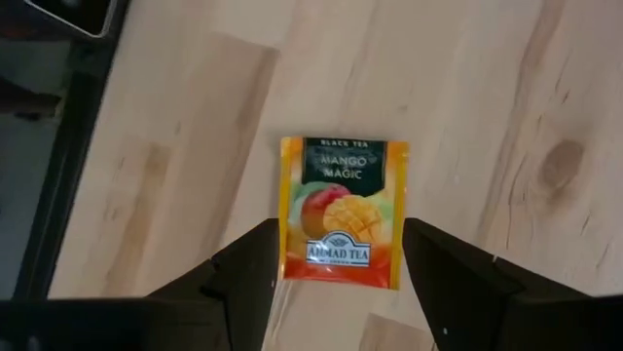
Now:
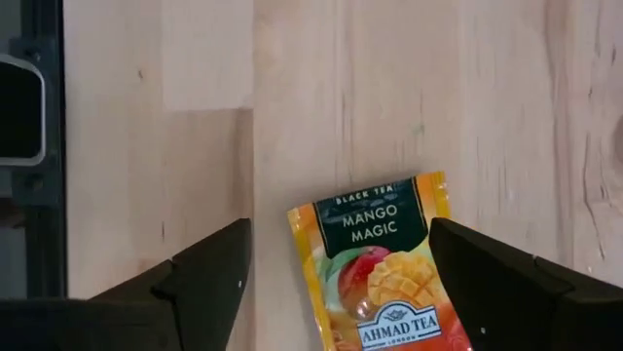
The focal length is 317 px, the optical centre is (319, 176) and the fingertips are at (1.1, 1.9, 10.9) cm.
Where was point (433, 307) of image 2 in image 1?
[369, 245]
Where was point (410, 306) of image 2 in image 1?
[352, 238]
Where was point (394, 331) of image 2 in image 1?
[334, 254]
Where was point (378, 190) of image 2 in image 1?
[356, 143]
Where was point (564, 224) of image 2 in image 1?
[488, 213]
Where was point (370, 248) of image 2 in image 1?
[335, 185]
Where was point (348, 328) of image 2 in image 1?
[299, 241]
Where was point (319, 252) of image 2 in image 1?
[296, 176]
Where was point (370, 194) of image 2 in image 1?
[349, 144]
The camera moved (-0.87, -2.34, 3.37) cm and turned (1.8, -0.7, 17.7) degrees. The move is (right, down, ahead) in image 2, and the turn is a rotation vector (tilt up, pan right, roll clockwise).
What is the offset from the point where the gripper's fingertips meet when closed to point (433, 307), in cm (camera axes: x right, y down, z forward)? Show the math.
In image 1: (369, 245)
Lens distortion: small
With the camera's turn undone = (369, 245) rotated by (-1.8, 0.7, -17.7) degrees = (394, 236)
Parallax in y = 236 − 307 = -71 px
Pixels from centre = 236 − 176 = 60 px
Depth = (focal length × move down − pixels from centre × move ahead) ÷ parallax = (317 × (-2.34) − 60 × 3.37) ÷ (-71) = (-741.78 − 202.2) ÷ (-71) = -943.98 ÷ (-71) = 13.3 cm
Right of the camera = (x − centre x) × depth ÷ focal length = (433 − 319) × 13.3 ÷ 317 = 4.8 cm
Down from the camera = (y − centre y) × depth ÷ focal length = (307 − 176) × 13.3 ÷ 317 = 5.5 cm
From the fingertips = (right, down, depth) − fingertips = (4.8, 5.5, 13.3) − (1.1, 1.9, 10.9) = (3.7, 3.6, 2.4) cm
Is that point where the fingertips would close? no
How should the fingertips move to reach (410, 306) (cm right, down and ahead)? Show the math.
In image 1: (352, 238)
Lens distortion: small
With the camera's turn undone = (352, 238) rotated by (-1.8, 0.7, -17.7) degrees = (375, 235)
Parallax in y = 235 − 306 = -71 px
Pixels from centre = 235 − 176 = 59 px
Depth = (focal length × move down − pixels from centre × move ahead) ÷ parallax = (317 × (-2.34) − 59 × 3.37) ÷ (-71) = (-741.78 − 198.83) ÷ (-71) = -940.61 ÷ (-71) = 13.2 cm
Right of the camera = (x − centre x) × depth ÷ focal length = (410 − 319) × 13.2 ÷ 317 = 3.8 cm
Down from the camera = (y − centre y) × depth ÷ focal length = (306 − 176) × 13.2 ÷ 317 = 5.4 cm
From the fingertips = (right, down, depth) − fingertips = (3.8, 5.4, 13.2) − (1.1, 1.9, 10.9) = (2.7, 3.5, 2.3) cm
Is that point where the fingertips would close? no
